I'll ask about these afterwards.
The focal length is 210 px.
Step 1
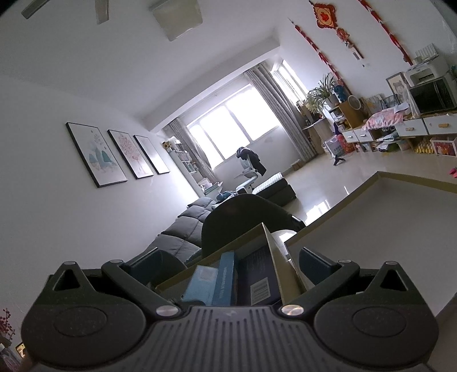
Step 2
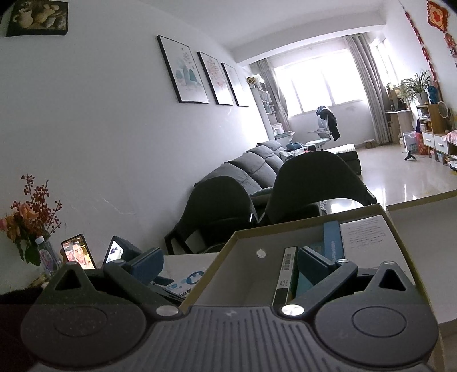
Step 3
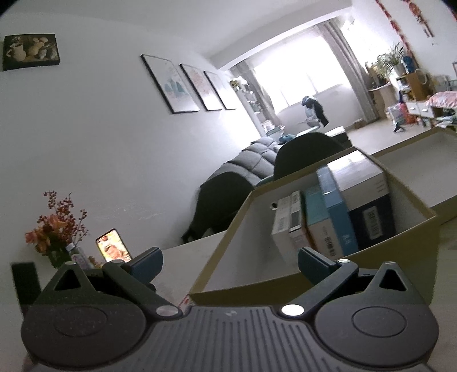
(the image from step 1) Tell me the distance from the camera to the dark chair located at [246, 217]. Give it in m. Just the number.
1.00
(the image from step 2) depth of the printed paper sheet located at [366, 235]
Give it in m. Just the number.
0.21
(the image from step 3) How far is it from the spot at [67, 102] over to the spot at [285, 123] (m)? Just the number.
4.35
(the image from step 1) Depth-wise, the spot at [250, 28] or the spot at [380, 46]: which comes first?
spot at [380, 46]
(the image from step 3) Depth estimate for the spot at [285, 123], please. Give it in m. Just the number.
4.45
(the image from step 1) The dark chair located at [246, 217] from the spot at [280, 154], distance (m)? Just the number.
3.87
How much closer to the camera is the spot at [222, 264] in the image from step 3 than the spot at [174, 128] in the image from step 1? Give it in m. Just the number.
4.15
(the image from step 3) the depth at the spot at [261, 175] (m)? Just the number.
2.10
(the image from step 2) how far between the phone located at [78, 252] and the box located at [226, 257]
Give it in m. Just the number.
0.38
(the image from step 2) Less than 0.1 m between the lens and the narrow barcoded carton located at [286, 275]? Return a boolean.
false
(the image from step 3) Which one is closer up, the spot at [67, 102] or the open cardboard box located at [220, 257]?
open cardboard box located at [220, 257]
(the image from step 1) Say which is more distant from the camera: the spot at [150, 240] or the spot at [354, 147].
spot at [354, 147]
